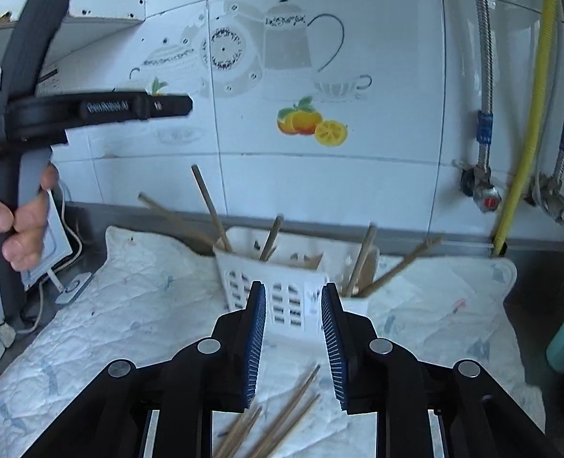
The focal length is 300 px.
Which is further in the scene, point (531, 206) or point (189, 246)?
point (189, 246)

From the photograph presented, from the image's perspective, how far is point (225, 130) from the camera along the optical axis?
0.432 m

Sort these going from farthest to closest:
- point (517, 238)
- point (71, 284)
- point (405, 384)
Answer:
point (71, 284), point (517, 238), point (405, 384)

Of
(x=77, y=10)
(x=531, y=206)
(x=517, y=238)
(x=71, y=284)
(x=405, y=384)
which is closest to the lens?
(x=405, y=384)

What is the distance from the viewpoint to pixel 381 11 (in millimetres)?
288

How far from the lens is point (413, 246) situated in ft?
1.359

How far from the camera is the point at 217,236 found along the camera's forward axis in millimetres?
505

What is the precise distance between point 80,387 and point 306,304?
1.146ft

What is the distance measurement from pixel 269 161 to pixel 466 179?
29.2 centimetres

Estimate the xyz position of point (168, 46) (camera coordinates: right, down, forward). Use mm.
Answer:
(-185, -289, 384)

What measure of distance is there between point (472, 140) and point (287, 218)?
1.010 feet

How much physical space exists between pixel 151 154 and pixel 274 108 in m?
0.249

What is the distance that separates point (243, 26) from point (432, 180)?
1.142 ft

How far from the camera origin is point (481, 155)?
12.23 inches

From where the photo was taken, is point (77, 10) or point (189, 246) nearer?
point (77, 10)

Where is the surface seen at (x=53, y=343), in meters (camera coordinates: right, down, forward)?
(-0.392, 0.200, 0.369)

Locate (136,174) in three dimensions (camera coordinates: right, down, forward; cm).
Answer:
(-28.6, -10.4, 52.5)

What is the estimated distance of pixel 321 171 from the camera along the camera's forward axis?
1.391 ft

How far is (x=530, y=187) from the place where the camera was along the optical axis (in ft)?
1.072

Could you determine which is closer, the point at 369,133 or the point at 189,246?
the point at 369,133

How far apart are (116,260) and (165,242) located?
15.7 cm

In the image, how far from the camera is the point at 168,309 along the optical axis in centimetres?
46.2

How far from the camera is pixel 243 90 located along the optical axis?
394 mm
